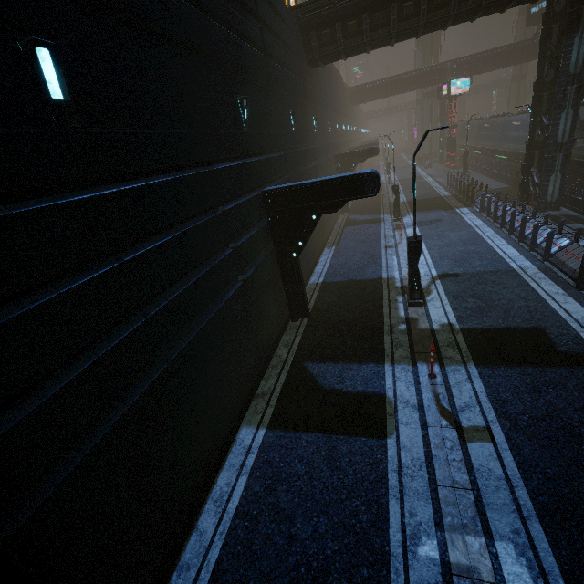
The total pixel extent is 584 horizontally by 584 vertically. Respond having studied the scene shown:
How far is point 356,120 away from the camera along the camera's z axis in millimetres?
52469

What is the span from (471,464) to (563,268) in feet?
30.3

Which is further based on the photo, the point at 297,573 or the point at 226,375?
the point at 226,375

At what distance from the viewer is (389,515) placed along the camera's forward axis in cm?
502

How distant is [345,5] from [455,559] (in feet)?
67.8

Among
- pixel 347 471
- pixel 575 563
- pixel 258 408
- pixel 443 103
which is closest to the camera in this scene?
pixel 575 563

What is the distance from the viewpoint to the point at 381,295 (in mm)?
11852

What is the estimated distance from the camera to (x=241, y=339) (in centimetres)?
798

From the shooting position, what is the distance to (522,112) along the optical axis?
2636cm

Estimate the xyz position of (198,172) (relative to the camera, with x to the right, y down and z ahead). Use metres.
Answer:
(-1.98, -2.55, 6.20)

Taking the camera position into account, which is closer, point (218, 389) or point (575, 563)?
point (575, 563)

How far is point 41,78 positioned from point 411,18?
17990mm

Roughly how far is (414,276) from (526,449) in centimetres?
575

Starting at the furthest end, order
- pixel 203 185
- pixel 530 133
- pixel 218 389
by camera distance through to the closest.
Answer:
pixel 530 133 → pixel 218 389 → pixel 203 185

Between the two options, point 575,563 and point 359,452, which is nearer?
point 575,563

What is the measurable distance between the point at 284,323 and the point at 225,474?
19.2ft

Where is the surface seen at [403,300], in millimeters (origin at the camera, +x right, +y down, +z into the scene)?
(4289, 333, 11203)

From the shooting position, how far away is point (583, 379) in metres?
6.64

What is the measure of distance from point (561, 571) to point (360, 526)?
272 centimetres

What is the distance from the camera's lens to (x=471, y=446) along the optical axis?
581cm

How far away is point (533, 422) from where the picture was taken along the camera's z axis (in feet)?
19.6

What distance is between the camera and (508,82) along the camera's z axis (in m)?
76.4

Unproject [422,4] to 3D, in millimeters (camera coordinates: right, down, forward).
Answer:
(6163, -13549, 13742)
